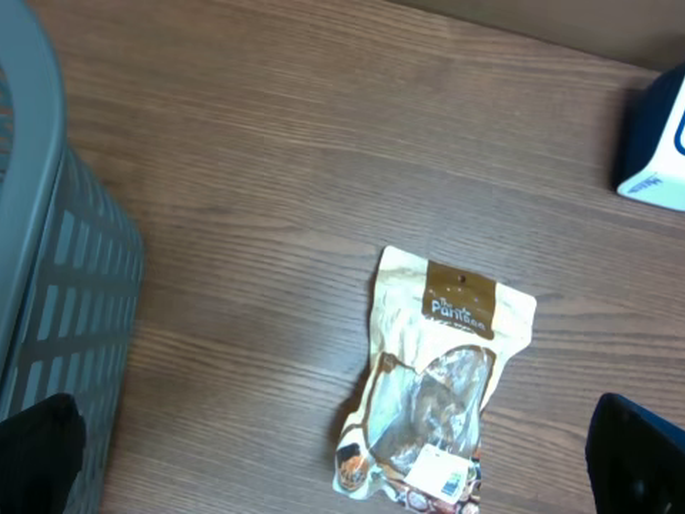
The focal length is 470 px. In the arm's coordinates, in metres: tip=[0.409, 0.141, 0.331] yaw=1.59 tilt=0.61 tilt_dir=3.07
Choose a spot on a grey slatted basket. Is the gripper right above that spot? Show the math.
Grey slatted basket: at (0, 257)
Going straight down, the gripper lands at: (288, 349)
Gap right in the image ≈ -0.101 m
Gap up in the image ≈ 0.042 m
Image right, in the arm's axes = (cos(yaw), sin(yaw)) = (cos(1.59), sin(1.59)) = (-0.019, 1.000)
Image up, in the arm's axes = (-sin(yaw), cos(yaw)) = (-1.000, -0.019)
Move = gap right × image right + gap up × image up = -0.101 × (-0.019, 1.000) + 0.042 × (-1.000, -0.019) = (-0.040, -0.102) m
Goal = tip + move = (0.409, 0.141) + (-0.040, -0.102) = (0.369, 0.039) m
Length of the move = √((-0.040)² + (-0.102)²) = 0.110 m
Lined up (within 0.02 m)? 0.110 ≥ 0.02, so no
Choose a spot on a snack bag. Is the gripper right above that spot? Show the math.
Snack bag: at (450, 320)
Going straight down, the gripper lands at: (288, 349)
Gap right in the image ≈ 0.142 m
Gap up in the image ≈ 0.028 m
Image right, in the arm's axes = (cos(yaw), sin(yaw)) = (cos(1.59), sin(1.59)) = (-0.019, 1.000)
Image up, in the arm's axes = (-sin(yaw), cos(yaw)) = (-1.000, -0.019)
Move = gap right × image right + gap up × image up = 0.142 × (-0.019, 1.000) + 0.028 × (-1.000, -0.019) = (-0.031, 0.141) m
Goal = tip + move = (0.409, 0.141) + (-0.031, 0.141) = (0.378, 0.282) m
Length of the move = √((-0.031)² + 0.141²) = 0.144 m
Lined up (within 0.02 m)? 0.144 ≥ 0.02, so no
